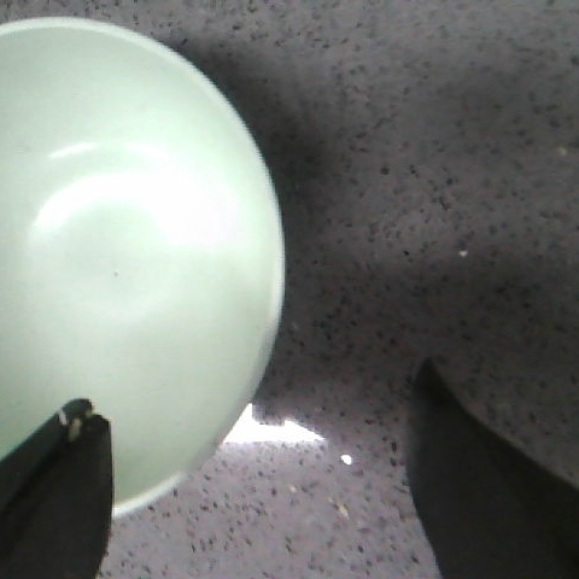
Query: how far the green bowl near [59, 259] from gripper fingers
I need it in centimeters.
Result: 12.5 centimetres away.
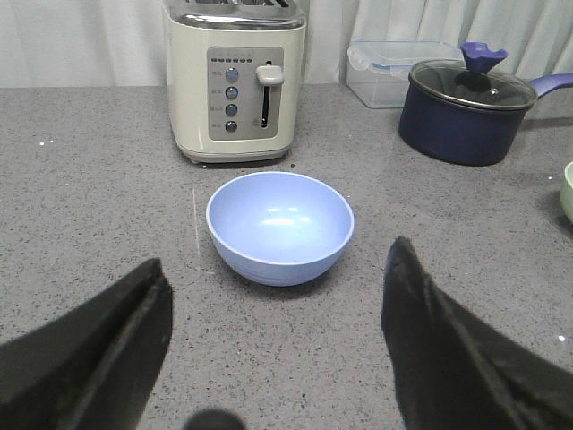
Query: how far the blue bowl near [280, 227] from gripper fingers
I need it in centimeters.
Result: 33.7 centimetres away.
